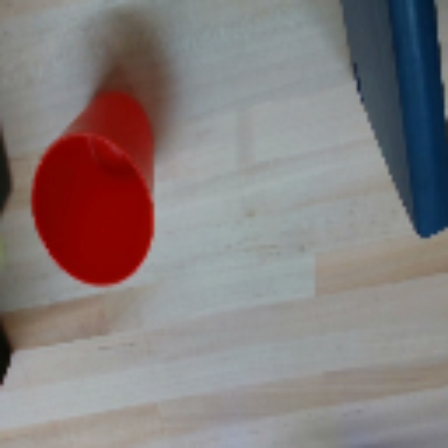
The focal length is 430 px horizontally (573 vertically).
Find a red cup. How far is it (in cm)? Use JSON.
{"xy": [92, 211], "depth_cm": 31.2}
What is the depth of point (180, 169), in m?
0.35
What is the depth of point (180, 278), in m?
0.39
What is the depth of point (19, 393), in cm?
42.9
